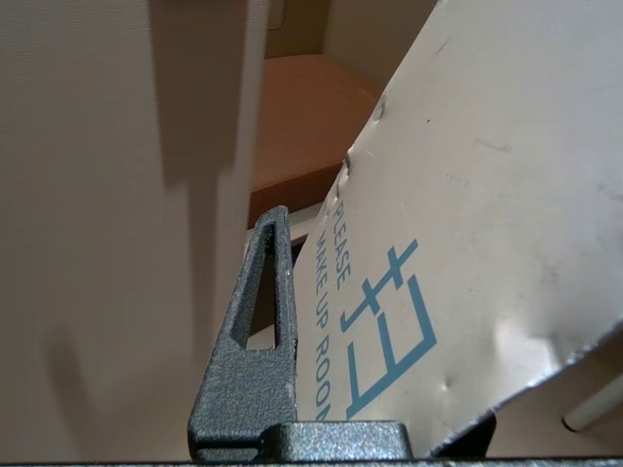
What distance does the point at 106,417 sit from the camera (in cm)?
50.3

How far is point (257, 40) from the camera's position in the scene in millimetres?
343

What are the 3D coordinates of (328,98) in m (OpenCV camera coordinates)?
(0.034, -0.289, 0.917)

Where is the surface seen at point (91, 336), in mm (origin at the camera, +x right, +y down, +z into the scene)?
(-221, 104, 405)

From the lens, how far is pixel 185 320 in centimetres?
50.4

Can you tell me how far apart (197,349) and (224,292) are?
0.333 feet

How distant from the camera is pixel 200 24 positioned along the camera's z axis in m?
0.299

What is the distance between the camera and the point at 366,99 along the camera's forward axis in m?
0.957

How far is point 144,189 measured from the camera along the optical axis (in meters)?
0.348

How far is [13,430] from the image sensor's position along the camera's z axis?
402mm

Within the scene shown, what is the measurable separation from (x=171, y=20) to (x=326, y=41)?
954 millimetres

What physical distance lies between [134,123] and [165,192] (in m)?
0.075

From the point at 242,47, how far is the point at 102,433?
0.497m

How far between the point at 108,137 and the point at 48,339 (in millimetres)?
204

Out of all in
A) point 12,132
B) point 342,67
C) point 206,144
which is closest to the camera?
point 12,132

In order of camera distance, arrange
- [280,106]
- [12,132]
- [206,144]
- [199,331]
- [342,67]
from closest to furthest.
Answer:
[12,132], [206,144], [199,331], [280,106], [342,67]

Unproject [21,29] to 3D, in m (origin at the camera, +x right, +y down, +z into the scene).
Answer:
(-0.163, -0.115, 0.223)

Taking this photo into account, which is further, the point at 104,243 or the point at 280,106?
the point at 280,106

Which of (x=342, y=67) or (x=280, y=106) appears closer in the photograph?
(x=280, y=106)

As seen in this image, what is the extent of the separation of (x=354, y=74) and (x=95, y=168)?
33.93 inches

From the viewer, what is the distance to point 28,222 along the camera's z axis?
0.953 ft

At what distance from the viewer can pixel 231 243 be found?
1.571ft
